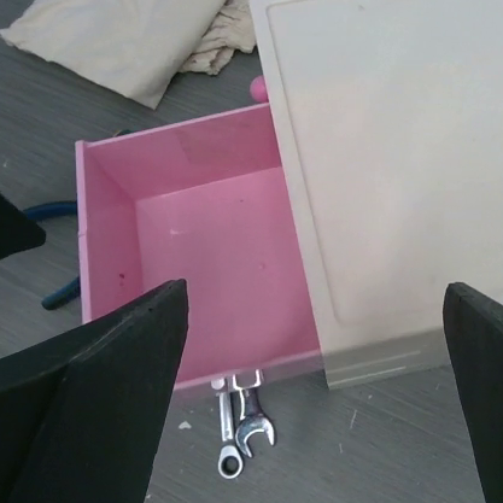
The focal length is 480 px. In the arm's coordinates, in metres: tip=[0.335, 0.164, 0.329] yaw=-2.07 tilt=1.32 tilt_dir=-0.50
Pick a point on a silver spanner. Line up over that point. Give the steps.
Silver spanner: pixel (232, 463)
Spot straight below the gripper: (319, 343)
Offset right in the picture ≈ -0.083 m
Offset up in the picture ≈ -0.052 m
Picture right, in the arm's axes = (cos(yaw), sin(yaw)) = (cos(-2.07), sin(-2.07)) = (-0.479, -0.878)
Picture up, in the arm's axes = (-sin(yaw), cos(yaw)) = (0.878, -0.479)
Move = offset right × picture right + offset up × picture up = -0.083 × (-0.479, -0.878) + (-0.052) × (0.878, -0.479) = (-0.006, 0.098) m
Goal = tip + move = (0.335, 0.164) + (-0.006, 0.098) = (0.329, 0.262) m
Distance to move = √((-0.006)² + 0.098²) = 0.098 m
Already lined up (within 0.02 m)? 0.098 ≥ 0.02, so no
